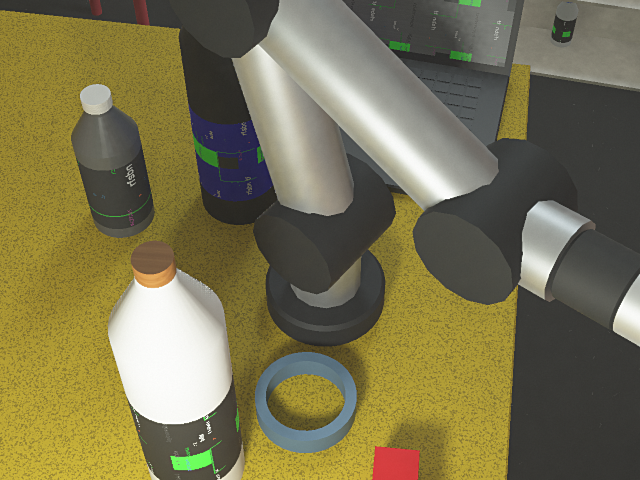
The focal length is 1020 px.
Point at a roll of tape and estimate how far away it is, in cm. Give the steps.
Location: (301, 367)
Endpoints: (255, 402), (356, 402)
Apparent span = 356 - 255 = 101 px
Physical span ≈ 9.5 cm
Depth = focal length · physical span / apparent span = 1020 · 9.5 / 101 = 95.9 cm
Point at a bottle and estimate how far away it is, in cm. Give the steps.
Location: (177, 370)
Endpoints: (119, 371), (229, 355)
Apparent span = √((229 - 119)² + (371 - 355)²) = 111 px
Physical span ≈ 8.4 cm
Depth = focal length · physical span / apparent span = 1020 · 8.4 / 111 = 77.2 cm
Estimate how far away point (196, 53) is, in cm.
95.5
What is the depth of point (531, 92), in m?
2.565
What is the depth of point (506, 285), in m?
0.786
